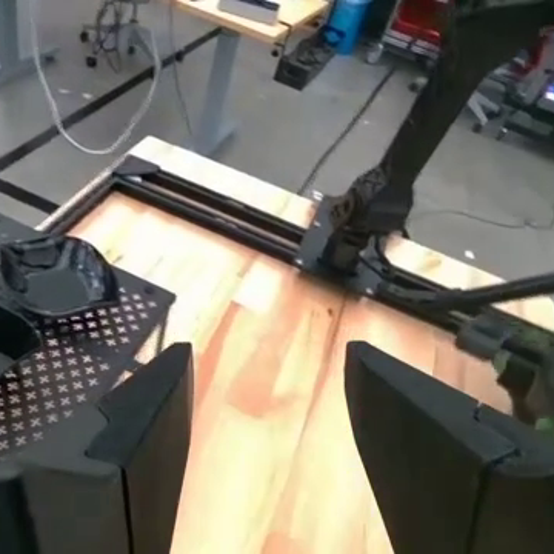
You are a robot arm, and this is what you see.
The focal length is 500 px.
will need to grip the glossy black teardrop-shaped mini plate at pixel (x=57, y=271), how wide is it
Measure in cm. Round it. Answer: Best guess: 9 cm.
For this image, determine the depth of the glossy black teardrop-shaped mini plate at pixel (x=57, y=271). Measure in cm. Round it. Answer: Around 44 cm.
